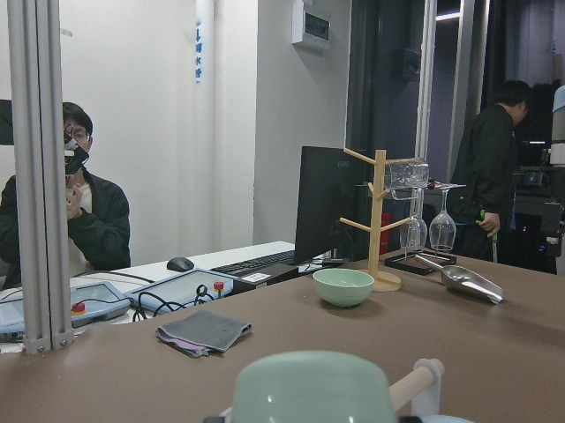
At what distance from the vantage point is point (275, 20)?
2549 millimetres

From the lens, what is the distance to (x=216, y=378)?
0.589 m

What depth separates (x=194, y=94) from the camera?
2743mm

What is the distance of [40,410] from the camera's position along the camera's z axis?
1.644 feet

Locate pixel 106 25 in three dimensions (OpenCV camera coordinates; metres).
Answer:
(-1.036, -1.105, 2.403)

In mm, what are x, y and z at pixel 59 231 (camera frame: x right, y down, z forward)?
(-348, 27, 639)

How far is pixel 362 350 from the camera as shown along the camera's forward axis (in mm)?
689

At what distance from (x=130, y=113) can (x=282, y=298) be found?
6.830ft

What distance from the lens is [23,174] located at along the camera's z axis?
600 millimetres

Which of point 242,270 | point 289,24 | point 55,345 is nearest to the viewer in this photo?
point 55,345

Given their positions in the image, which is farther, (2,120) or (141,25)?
(141,25)

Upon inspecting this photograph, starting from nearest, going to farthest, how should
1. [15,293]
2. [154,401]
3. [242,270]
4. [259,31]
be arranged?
[154,401], [15,293], [242,270], [259,31]

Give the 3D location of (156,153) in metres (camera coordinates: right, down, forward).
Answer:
(-0.844, -0.403, 2.747)

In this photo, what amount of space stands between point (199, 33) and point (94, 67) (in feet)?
2.190

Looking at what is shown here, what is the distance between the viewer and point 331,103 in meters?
3.042

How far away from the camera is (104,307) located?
101.5cm

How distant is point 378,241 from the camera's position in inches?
41.04

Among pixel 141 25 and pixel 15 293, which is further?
pixel 141 25

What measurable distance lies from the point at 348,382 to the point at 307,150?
995 millimetres

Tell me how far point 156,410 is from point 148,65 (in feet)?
8.258

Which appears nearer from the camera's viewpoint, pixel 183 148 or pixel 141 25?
pixel 141 25

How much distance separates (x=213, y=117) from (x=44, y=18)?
2.186 metres

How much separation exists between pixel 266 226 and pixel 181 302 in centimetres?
166.7
